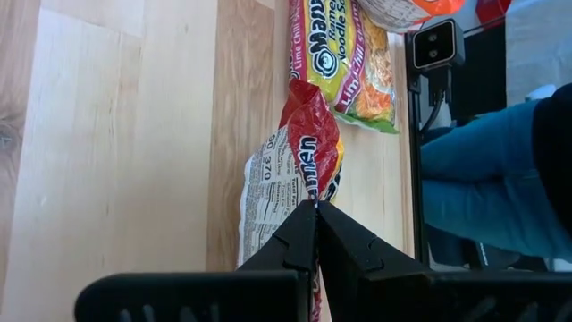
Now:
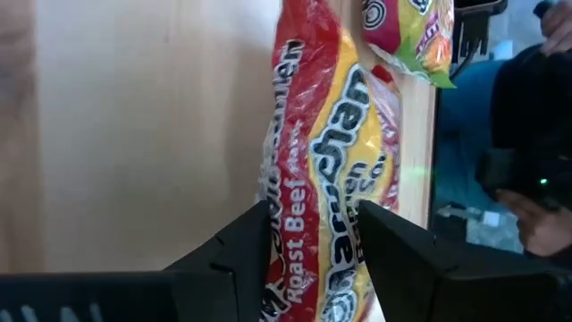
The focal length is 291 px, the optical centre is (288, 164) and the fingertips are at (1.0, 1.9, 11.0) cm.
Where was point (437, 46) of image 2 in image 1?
[365, 100]
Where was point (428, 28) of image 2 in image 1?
[347, 87]
